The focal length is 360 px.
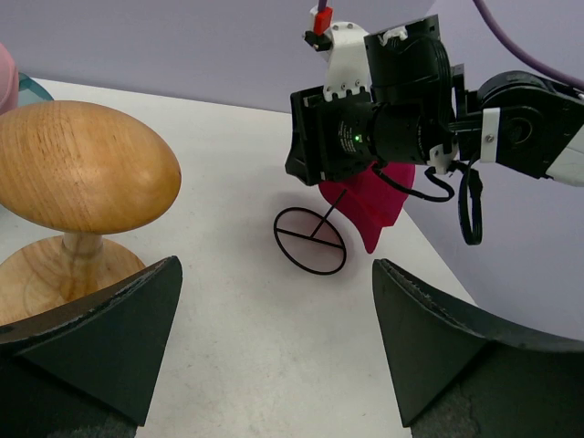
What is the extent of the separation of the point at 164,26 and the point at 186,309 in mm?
468

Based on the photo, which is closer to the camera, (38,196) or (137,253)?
(38,196)

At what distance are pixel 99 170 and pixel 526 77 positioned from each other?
31.1 cm

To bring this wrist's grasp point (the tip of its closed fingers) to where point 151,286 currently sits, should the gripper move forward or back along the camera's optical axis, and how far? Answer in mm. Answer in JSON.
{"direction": "back", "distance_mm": 33}

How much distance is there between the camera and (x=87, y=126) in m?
0.234

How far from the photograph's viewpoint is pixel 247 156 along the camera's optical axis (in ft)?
2.289

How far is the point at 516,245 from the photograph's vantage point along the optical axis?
745mm

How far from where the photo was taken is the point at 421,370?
9.5 cm

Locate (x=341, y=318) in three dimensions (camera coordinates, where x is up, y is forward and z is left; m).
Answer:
(-0.145, 0.548, -0.079)

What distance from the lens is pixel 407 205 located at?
92.8 centimetres

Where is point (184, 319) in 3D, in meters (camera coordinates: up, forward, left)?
(-0.116, 0.429, 0.126)

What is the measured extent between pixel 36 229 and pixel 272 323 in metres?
0.308

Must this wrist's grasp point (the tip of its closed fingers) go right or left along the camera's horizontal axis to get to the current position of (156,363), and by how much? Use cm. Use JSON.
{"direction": "left", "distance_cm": 4.1}

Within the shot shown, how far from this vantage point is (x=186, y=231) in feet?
1.689

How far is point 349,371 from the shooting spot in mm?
493

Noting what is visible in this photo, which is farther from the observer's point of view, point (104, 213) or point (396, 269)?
point (104, 213)

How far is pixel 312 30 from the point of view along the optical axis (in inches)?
13.39

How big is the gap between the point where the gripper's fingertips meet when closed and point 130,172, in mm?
140

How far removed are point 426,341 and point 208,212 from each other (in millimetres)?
497

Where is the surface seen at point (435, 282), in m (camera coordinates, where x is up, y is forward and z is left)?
(-0.121, 0.731, -0.298)

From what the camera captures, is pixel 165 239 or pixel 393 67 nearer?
pixel 393 67

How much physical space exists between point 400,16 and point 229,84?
0.417 meters

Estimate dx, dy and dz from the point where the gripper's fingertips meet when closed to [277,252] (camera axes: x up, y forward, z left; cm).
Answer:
(-2.9, 42.4, 1.5)

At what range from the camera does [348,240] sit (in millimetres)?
679

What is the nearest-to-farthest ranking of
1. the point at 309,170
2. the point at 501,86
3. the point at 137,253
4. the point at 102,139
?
the point at 102,139, the point at 501,86, the point at 309,170, the point at 137,253

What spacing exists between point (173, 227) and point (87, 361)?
17.48 inches

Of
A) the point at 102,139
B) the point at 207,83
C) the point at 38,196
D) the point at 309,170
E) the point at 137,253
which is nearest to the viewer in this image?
the point at 38,196
